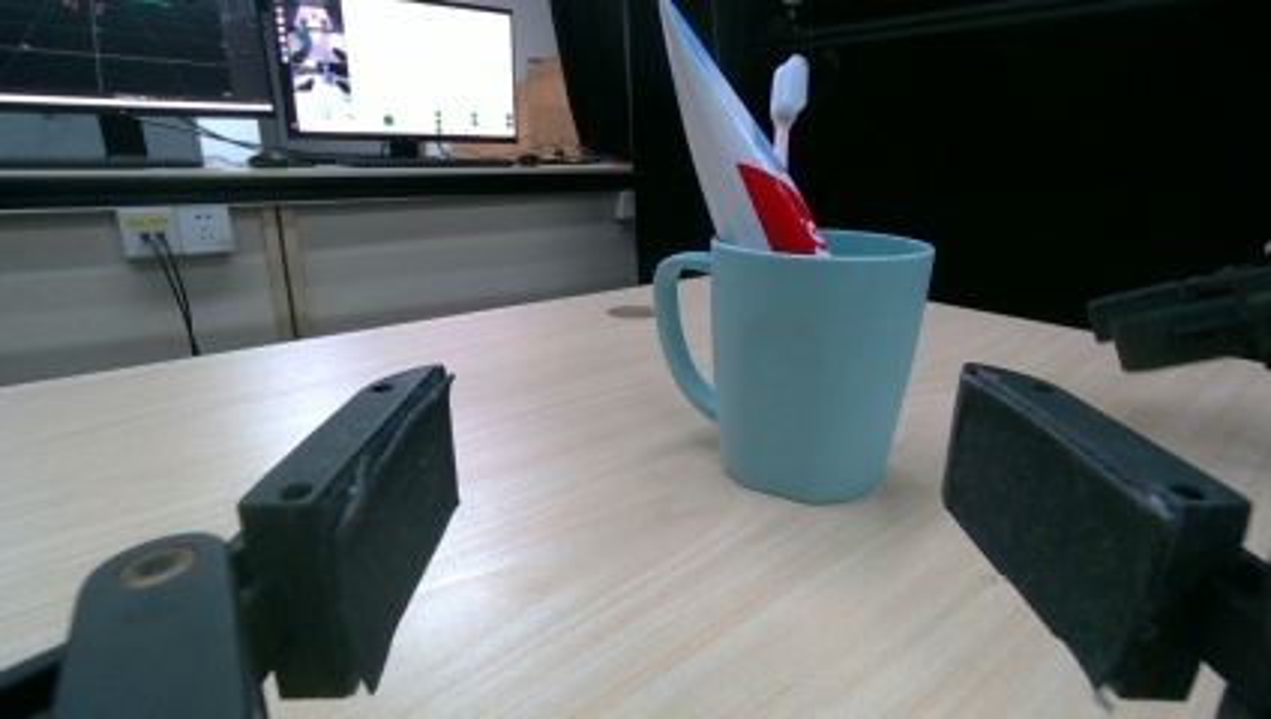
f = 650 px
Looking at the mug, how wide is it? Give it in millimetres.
99 mm
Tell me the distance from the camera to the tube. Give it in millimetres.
261 mm
